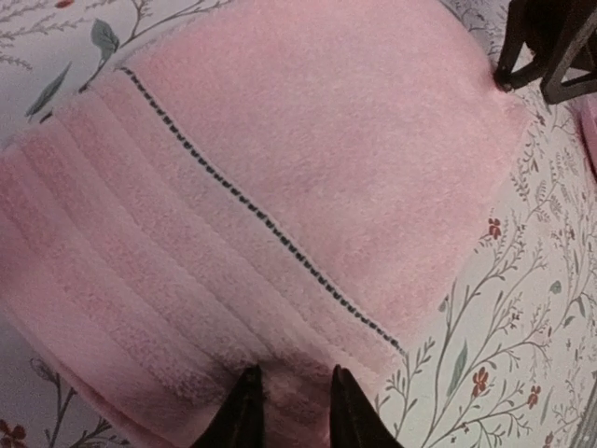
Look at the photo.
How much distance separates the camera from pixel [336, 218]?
11.6 cm.
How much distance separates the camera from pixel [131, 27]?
11.3 cm.
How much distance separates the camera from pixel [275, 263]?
10.5 cm.
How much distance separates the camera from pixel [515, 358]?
14.9 cm.
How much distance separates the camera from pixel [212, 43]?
11.0 cm.
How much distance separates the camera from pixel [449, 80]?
16.4 cm.
